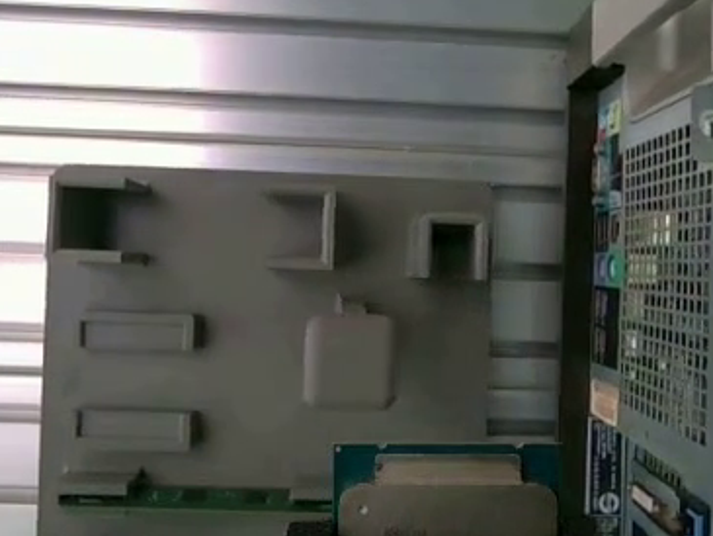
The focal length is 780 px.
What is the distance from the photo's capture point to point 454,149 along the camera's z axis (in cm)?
39.3

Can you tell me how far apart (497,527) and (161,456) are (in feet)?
0.886

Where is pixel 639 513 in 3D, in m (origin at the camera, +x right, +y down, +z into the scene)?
(0.130, 0.113, 0.352)

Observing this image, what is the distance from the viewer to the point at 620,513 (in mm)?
375

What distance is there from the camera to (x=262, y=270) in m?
0.386

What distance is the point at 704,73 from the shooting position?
25.2 centimetres

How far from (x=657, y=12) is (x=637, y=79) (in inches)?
2.43

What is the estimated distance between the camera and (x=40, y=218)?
0.393 meters

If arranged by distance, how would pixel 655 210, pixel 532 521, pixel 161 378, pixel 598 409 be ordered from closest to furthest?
pixel 532 521 → pixel 655 210 → pixel 598 409 → pixel 161 378

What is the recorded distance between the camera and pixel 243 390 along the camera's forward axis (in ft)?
1.268

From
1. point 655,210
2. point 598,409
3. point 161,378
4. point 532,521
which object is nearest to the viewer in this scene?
point 532,521

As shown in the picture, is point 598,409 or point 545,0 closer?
point 598,409

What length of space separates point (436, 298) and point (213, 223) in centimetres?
11.6

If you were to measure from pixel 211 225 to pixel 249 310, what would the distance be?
0.148 feet

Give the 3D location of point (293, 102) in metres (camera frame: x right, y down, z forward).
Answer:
(-0.031, -0.084, 0.393)

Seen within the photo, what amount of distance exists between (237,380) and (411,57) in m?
0.184

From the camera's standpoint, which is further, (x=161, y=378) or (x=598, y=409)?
(x=161, y=378)

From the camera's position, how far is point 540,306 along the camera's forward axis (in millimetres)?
394

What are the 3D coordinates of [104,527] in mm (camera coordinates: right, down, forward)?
(-122, 126, 386)

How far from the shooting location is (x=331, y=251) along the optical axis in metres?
0.347

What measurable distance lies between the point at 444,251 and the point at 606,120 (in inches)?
3.90

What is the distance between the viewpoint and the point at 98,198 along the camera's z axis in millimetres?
385

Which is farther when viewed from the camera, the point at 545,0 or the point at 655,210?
the point at 545,0
